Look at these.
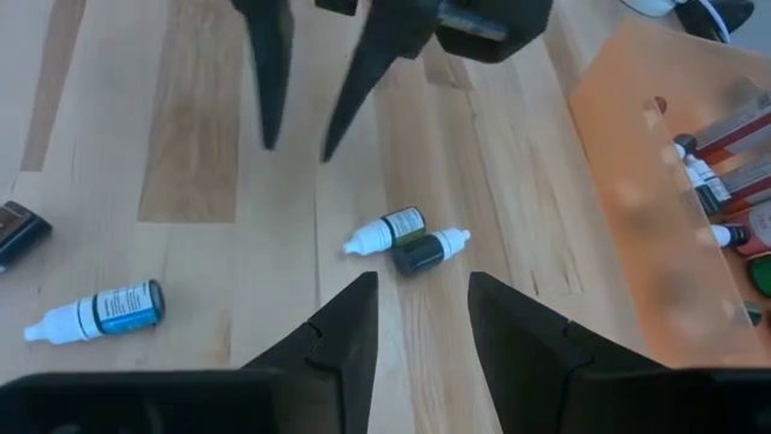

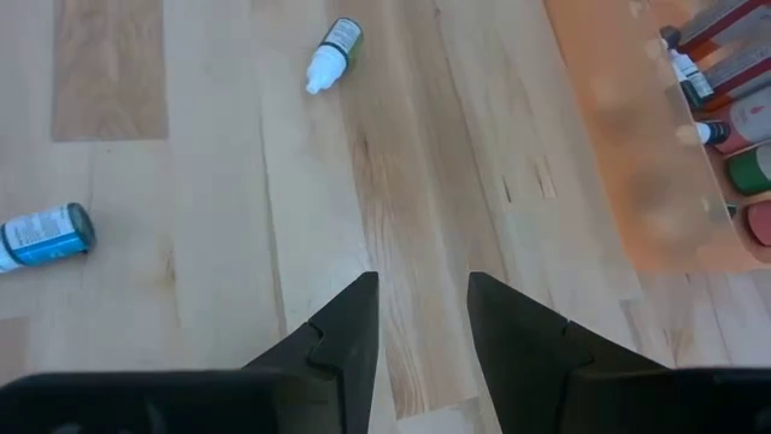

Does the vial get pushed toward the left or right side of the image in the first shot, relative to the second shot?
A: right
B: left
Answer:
B
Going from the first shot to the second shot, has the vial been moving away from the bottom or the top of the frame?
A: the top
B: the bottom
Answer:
B
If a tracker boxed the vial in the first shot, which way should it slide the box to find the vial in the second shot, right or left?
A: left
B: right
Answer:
B
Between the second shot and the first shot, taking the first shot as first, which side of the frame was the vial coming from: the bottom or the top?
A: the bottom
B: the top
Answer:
A
